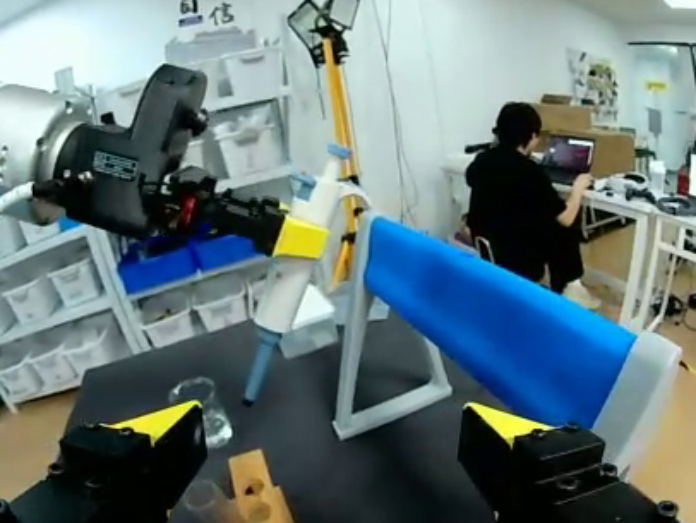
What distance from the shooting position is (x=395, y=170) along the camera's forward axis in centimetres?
259.6

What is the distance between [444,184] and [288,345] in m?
2.514

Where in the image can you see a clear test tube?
(211,516)

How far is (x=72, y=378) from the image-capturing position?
1.616 metres

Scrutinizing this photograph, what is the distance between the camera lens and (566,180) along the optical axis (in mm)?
1607

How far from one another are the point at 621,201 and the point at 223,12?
2484 mm

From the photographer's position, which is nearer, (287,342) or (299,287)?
(299,287)

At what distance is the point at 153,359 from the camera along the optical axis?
0.646 metres

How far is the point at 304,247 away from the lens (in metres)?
0.235

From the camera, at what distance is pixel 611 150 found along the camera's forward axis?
2434 mm

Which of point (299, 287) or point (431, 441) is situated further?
point (431, 441)

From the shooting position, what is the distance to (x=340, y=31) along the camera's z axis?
5.245 feet

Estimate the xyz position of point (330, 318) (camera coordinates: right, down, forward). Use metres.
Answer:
(-0.030, 0.095, 0.608)

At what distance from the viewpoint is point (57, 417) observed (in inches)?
57.70

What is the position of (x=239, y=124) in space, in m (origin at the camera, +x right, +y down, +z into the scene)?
(-0.502, -0.646, 1.555)

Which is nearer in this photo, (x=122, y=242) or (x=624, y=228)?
(x=122, y=242)

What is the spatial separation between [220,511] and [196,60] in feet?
7.912

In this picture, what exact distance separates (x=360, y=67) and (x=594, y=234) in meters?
2.507
